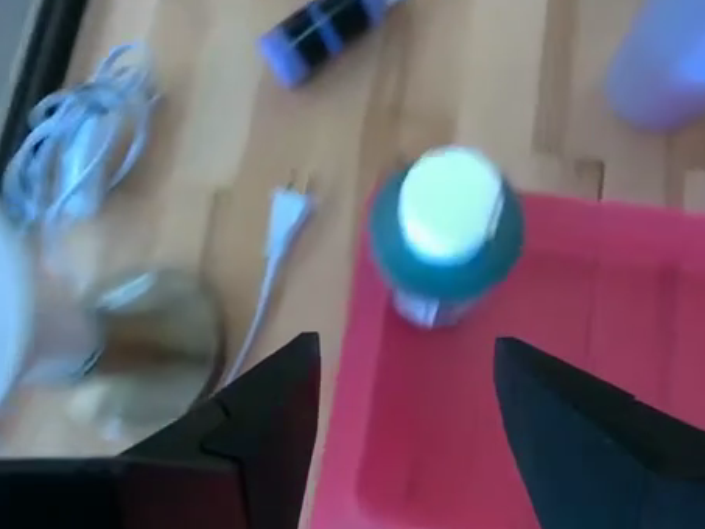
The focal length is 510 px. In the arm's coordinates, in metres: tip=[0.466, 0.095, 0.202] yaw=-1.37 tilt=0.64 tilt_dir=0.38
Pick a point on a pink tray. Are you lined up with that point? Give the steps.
Pink tray: at (669, 388)
Spot straight below the gripper: (424, 389)
Gap right in the picture ≈ 0.129 m
Gap up in the picture ≈ -0.001 m
Picture right, in the arm's axes = (cos(yaw), sin(yaw)) = (cos(-1.37), sin(-1.37)) = (0.199, -0.980)
Picture up, in the arm's axes = (-sin(yaw), cos(yaw)) = (0.980, 0.199)
Move = gap right * picture right + gap up * picture up = 0.129 * (0.199, -0.980) + (-0.001) * (0.980, 0.199) = (0.025, -0.127) m
Goal = tip + move = (0.466, 0.095) + (0.025, -0.127) = (0.491, -0.032) m
Length of the move = sqrt(0.025^2 + (-0.127)^2) = 0.129 m
Lined up (within 0.02 m)? 0.129 >= 0.02, so no
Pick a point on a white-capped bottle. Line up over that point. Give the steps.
White-capped bottle: at (444, 232)
Spot straight below the gripper: (424, 389)
Gap right in the picture ≈ 0.009 m
Gap up in the picture ≈ 0.033 m
Picture right, in the arm's axes = (cos(yaw), sin(yaw)) = (cos(-1.37), sin(-1.37)) = (0.199, -0.980)
Picture up, in the arm's axes = (-sin(yaw), cos(yaw)) = (0.980, 0.199)
Move = gap right * picture right + gap up * picture up = 0.009 * (0.199, -0.980) + 0.033 * (0.980, 0.199) = (0.034, -0.002) m
Goal = tip + move = (0.466, 0.095) + (0.034, -0.002) = (0.500, 0.093) m
Length of the move = sqrt(0.034^2 + (-0.002)^2) = 0.034 m
Lined up already (within 0.02 m)? 0.034 >= 0.02, so no
